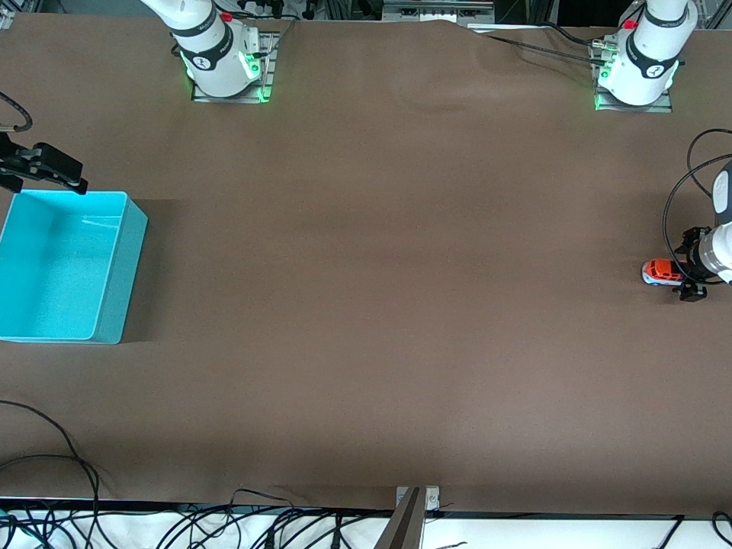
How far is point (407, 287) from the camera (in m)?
1.094
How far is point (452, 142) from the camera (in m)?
1.201
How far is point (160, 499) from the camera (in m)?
0.962
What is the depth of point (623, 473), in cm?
97.4
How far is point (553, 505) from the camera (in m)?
0.957
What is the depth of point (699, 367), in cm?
103.8
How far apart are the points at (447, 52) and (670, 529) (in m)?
1.177
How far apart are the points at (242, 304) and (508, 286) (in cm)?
58.4
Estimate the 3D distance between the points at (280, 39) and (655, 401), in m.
1.256
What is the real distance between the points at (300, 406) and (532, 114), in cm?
87.3
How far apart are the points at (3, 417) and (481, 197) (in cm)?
110.9
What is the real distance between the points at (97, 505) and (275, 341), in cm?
44.1
